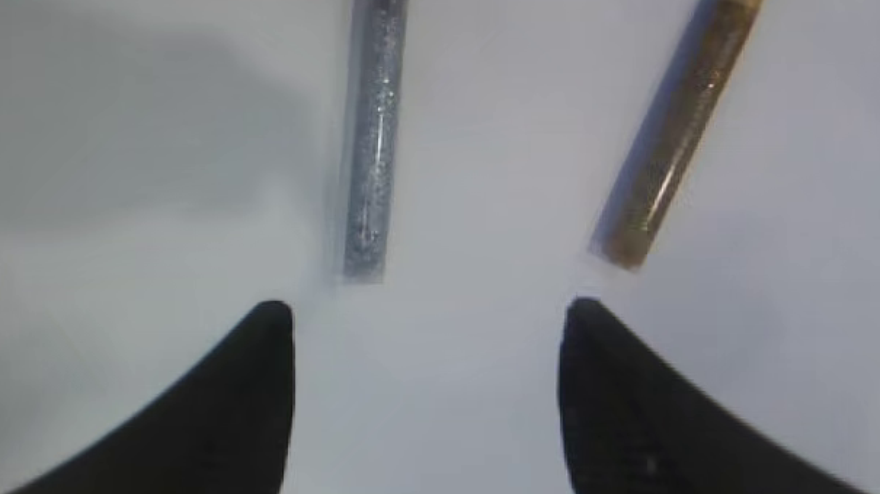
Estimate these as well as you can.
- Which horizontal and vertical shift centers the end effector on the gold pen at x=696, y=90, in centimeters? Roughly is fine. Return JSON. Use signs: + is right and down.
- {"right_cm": 9, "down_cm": -1}
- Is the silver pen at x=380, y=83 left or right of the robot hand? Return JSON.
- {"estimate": "left"}
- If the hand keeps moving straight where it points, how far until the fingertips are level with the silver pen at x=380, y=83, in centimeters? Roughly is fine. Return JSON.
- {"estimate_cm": 12}
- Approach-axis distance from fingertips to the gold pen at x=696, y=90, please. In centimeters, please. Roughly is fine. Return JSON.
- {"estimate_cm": 13}
